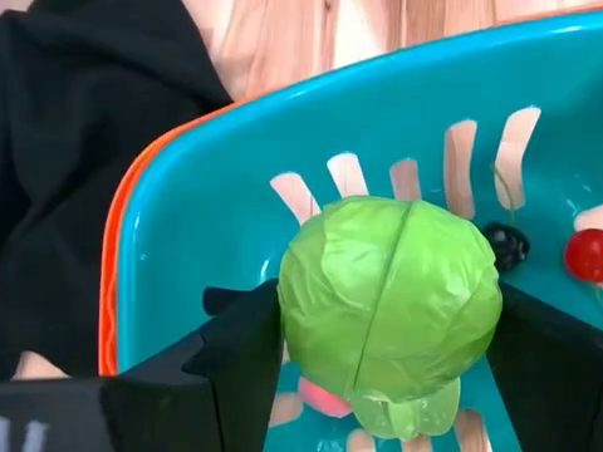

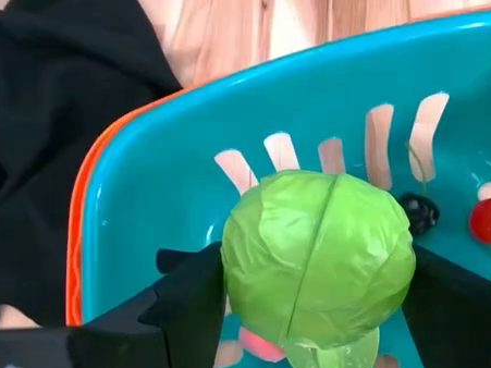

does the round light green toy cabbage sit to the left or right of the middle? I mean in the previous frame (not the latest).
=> right
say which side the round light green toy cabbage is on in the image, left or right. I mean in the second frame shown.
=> right
